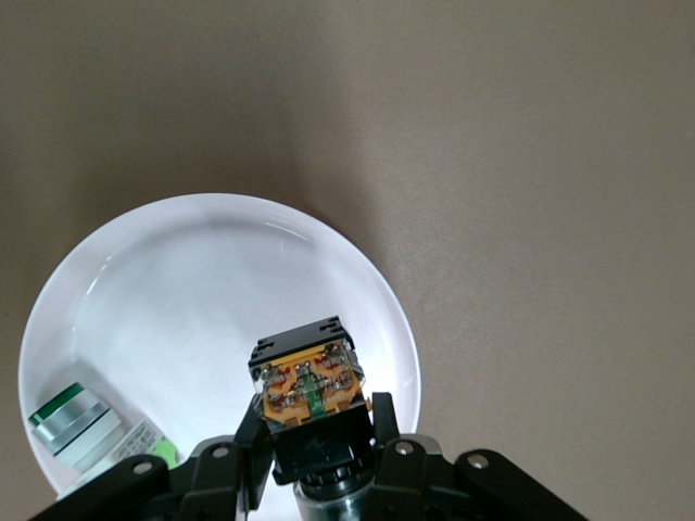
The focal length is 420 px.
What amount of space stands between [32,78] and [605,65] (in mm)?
270

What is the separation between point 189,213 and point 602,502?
0.265 m

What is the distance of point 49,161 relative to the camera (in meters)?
0.197

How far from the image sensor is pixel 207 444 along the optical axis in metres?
0.120

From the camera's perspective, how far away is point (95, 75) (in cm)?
19.3

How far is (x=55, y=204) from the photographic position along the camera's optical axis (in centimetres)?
19.9

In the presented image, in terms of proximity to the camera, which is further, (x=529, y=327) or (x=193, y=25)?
(x=529, y=327)

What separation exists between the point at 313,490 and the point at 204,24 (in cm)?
20.0

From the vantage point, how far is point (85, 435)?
0.185 m

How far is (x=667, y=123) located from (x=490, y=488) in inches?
8.01

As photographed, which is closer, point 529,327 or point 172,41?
point 172,41

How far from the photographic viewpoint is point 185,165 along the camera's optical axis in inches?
7.84

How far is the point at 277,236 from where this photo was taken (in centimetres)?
20.0

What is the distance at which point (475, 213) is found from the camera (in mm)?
207

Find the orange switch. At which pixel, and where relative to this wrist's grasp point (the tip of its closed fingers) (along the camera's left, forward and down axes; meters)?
(307, 381), offset (0.003, -0.025, -0.020)

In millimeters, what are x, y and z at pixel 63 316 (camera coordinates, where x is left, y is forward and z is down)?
(135, 196, 26)

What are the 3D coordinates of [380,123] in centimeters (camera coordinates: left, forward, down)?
(-1.5, 20.0, -6.6)
